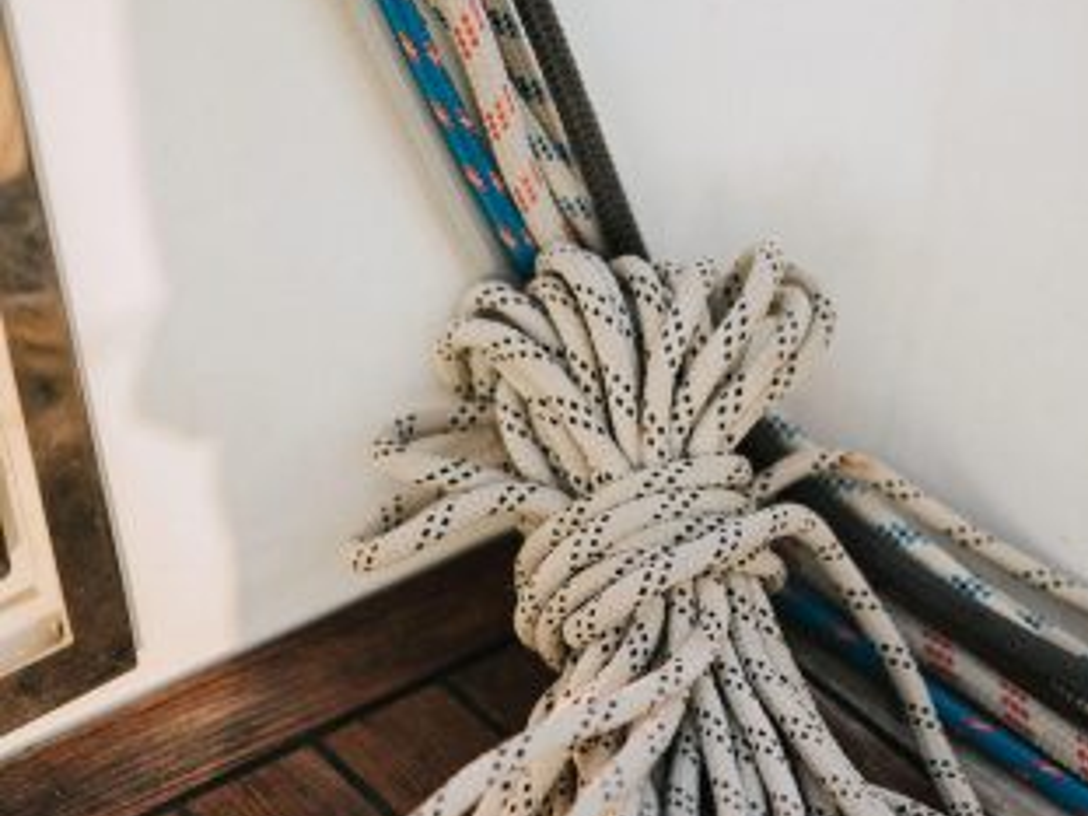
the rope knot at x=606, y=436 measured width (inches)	6
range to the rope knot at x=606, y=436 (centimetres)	117
